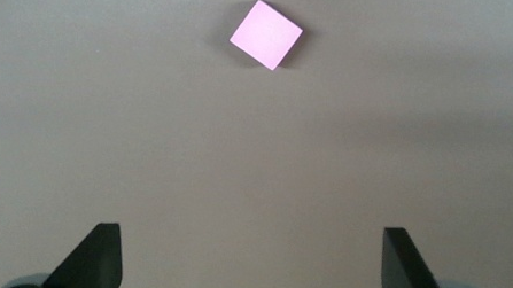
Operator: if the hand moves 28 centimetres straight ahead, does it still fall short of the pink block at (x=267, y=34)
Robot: yes
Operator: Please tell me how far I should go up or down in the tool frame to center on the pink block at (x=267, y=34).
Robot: up 8.7 centimetres
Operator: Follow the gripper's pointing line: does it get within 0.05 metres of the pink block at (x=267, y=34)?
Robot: no
